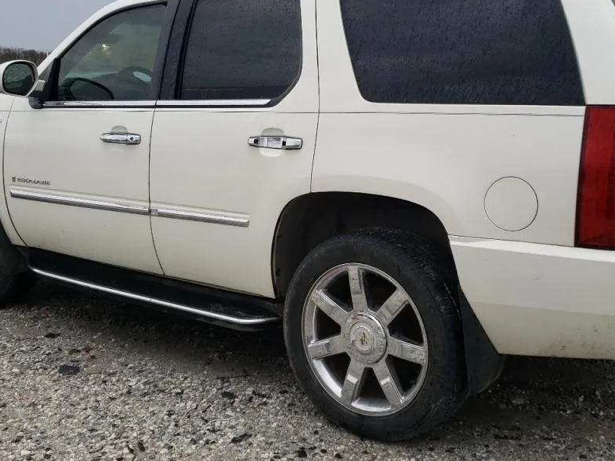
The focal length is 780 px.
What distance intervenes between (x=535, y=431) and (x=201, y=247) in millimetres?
1654

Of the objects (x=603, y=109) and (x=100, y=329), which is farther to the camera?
(x=100, y=329)

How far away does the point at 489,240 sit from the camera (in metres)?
2.73

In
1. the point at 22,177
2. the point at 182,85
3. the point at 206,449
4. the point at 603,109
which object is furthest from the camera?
the point at 22,177

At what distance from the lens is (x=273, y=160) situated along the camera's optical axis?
3271 mm

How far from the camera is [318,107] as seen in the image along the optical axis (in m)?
3.16

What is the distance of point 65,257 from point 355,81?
7.00 ft

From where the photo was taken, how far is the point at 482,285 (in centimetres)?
275

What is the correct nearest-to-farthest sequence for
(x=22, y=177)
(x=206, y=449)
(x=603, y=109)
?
(x=603, y=109)
(x=206, y=449)
(x=22, y=177)

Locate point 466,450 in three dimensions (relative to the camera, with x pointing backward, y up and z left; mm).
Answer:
(-3102, -869, -630)

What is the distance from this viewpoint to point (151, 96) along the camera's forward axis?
3.79m

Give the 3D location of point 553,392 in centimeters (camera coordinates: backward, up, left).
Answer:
(-362, -75, -114)

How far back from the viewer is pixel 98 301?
515 cm

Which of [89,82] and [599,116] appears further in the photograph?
[89,82]

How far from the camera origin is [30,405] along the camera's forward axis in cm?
355

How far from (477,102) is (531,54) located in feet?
0.82

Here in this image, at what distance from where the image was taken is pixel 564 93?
8.53ft

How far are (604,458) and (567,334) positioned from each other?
0.66m

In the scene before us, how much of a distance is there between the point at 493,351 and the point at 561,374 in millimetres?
1119

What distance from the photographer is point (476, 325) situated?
2842 millimetres

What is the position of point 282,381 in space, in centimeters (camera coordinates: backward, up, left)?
(-378, -73, 12)

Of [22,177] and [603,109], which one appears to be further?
[22,177]

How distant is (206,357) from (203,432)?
34.4 inches
